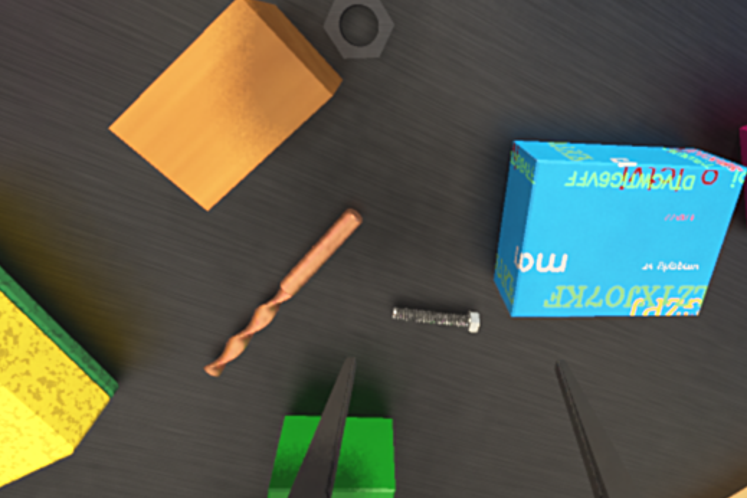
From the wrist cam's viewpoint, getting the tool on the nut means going up.
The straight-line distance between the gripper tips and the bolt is 0.039m.
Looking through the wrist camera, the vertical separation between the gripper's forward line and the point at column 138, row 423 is 0.061m down.
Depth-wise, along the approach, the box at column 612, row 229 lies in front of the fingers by 0.026m.
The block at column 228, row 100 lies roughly 0.106m from the fingertips.
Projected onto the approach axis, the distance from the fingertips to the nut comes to 0.040m.
